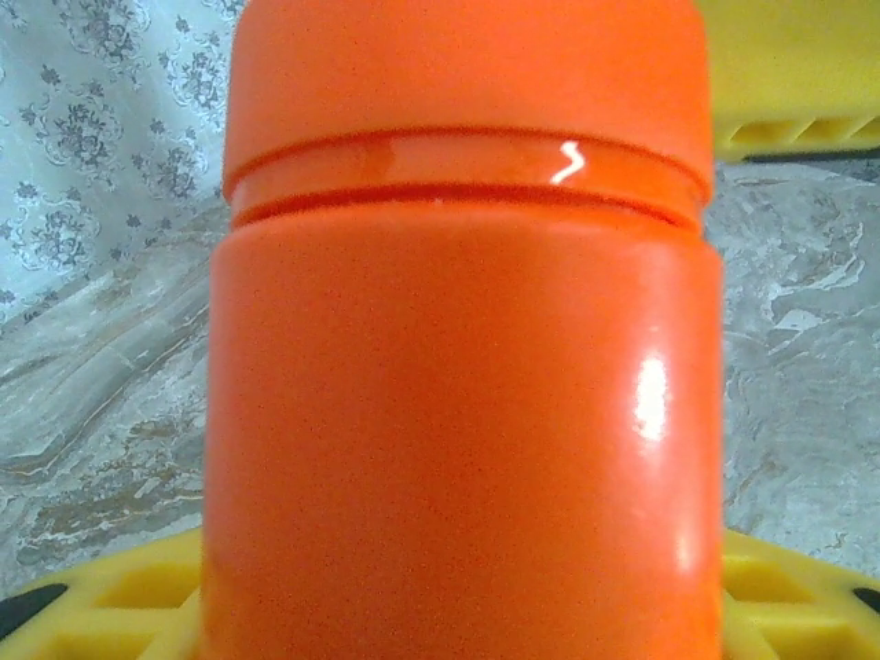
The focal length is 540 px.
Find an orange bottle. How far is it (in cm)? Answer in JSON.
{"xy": [465, 418], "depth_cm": 4.5}
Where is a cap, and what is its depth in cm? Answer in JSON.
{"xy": [597, 69], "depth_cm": 4.6}
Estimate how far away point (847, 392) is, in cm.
35.5
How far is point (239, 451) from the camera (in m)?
0.051
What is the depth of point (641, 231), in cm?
4.7
